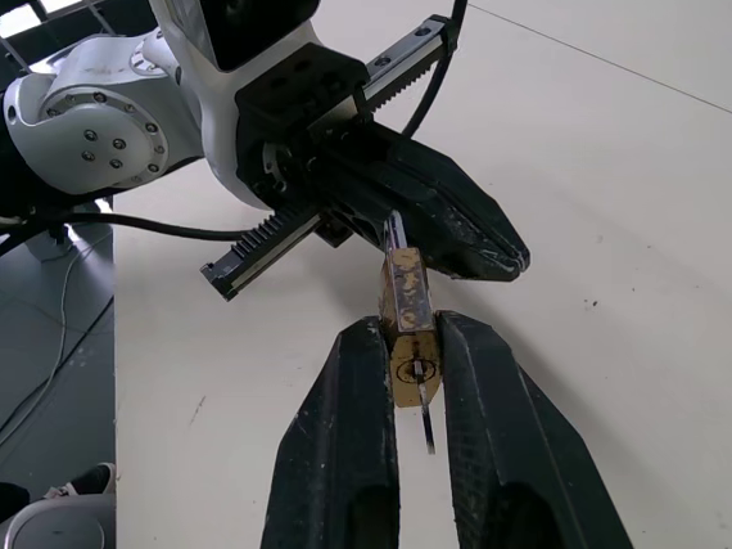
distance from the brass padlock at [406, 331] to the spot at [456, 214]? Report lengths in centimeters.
5.7 centimeters
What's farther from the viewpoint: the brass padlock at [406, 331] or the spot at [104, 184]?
the spot at [104, 184]
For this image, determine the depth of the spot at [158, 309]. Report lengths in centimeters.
29.2 centimeters
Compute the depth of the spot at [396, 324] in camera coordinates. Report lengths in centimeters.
9.6 centimeters
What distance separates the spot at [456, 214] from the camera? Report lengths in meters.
0.141 meters
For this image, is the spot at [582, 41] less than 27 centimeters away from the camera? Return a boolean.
false
